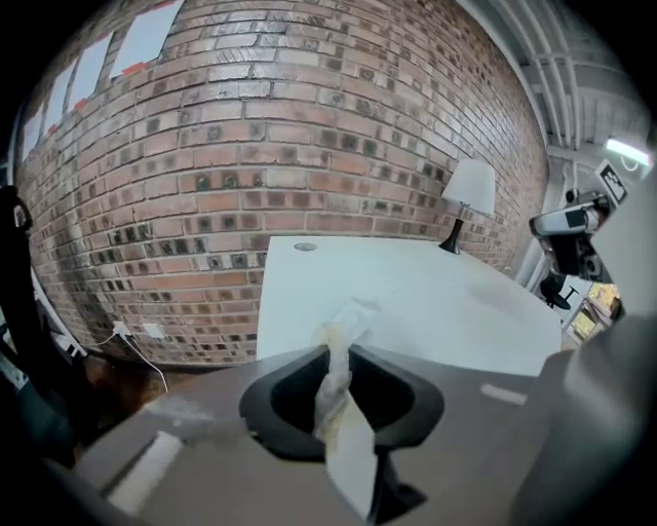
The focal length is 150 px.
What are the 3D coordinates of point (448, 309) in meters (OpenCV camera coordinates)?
(0.197, 0.071, 0.227)

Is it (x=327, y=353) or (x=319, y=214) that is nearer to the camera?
(x=327, y=353)

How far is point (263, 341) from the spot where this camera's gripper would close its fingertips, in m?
0.10

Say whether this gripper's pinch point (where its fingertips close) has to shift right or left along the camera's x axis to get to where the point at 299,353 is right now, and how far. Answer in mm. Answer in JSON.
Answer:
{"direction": "left", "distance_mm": 30}

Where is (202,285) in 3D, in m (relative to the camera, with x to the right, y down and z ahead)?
(-0.443, 0.057, 0.436)

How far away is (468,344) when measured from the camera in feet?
0.53

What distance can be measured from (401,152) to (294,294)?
0.56 meters

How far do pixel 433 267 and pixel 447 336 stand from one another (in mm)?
251

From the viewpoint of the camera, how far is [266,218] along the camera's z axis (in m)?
0.41

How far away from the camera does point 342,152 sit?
1.263 ft

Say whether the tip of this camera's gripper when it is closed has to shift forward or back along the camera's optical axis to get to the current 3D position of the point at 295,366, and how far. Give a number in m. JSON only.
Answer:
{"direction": "back", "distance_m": 0.033}

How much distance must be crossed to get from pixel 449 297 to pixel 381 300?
0.497 ft

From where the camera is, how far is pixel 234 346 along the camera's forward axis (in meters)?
0.61

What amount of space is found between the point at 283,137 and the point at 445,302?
52.9 cm

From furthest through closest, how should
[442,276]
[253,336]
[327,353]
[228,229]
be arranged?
1. [253,336]
2. [228,229]
3. [442,276]
4. [327,353]

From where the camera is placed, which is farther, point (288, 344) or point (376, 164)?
point (376, 164)

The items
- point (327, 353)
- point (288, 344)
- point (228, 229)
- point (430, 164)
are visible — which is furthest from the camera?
point (430, 164)

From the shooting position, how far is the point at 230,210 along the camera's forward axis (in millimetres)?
370

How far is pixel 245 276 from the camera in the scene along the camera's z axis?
476mm

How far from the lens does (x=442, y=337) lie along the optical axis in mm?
176

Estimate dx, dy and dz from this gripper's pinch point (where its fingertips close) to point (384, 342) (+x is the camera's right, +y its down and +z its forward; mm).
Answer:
(52, 34, 58)

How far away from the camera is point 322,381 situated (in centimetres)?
9.5

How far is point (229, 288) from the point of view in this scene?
0.47m

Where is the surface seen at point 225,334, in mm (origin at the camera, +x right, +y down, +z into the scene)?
(-463, 284, 561)

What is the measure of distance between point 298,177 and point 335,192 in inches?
4.62

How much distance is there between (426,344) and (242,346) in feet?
2.48
